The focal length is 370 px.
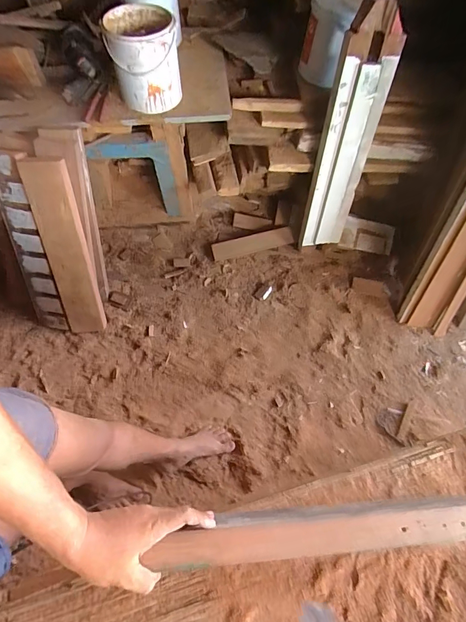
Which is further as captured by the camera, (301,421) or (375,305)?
(375,305)

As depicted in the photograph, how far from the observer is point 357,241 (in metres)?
1.507

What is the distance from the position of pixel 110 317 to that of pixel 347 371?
2.878 feet

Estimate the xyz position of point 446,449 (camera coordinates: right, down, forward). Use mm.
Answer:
(371, 240, 642)

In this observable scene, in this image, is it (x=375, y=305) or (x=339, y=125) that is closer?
(x=339, y=125)

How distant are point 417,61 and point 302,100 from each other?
1.368 ft

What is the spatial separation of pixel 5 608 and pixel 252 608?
0.334 meters

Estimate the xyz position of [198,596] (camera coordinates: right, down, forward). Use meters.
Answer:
(-0.049, 0.407, 0.527)

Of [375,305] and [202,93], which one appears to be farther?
[375,305]

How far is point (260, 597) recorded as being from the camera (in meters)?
0.532

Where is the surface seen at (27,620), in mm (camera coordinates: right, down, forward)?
(-272, 410, 490)

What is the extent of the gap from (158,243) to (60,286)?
1.412 ft

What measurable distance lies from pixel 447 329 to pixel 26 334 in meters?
1.513

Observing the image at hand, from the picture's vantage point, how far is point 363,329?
1.384 m

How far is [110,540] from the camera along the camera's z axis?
39.8 cm

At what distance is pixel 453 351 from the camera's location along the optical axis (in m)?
1.348

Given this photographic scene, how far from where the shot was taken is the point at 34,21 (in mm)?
1161

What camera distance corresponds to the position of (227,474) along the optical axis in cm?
116.5

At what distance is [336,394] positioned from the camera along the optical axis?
1.290 metres

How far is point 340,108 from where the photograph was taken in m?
1.027

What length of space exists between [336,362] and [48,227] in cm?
103.3
